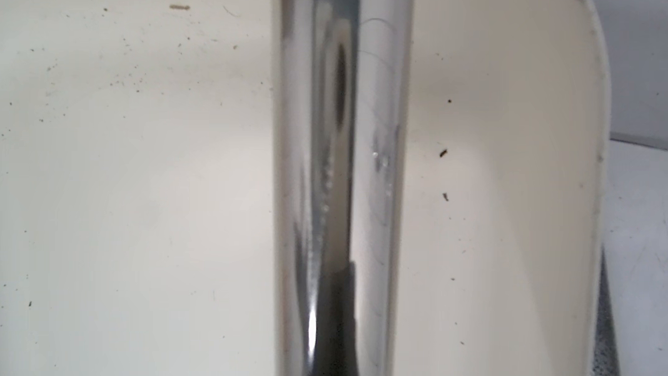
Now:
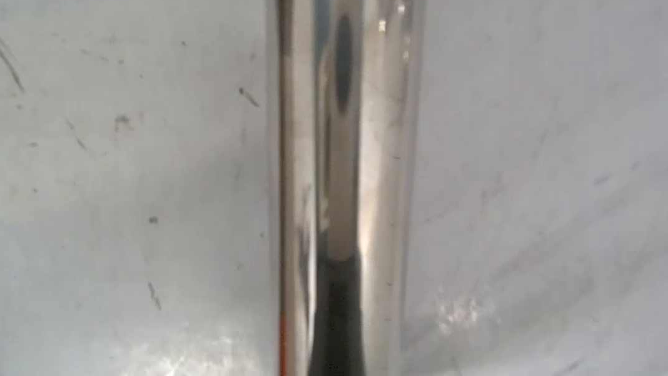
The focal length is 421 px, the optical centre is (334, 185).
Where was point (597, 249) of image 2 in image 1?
out of view
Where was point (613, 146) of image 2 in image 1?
out of view
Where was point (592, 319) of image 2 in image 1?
out of view
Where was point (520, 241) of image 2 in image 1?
out of view
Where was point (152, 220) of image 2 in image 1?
out of view
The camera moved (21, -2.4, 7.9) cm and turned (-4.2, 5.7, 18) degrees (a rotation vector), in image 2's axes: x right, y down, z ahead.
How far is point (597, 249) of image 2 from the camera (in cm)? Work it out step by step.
Match in image 1: out of view, so can't triangulate
Depth ≈ 9.8 cm
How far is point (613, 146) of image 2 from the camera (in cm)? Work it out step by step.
Match in image 1: out of view, so can't triangulate
Depth ≈ 9.3 cm
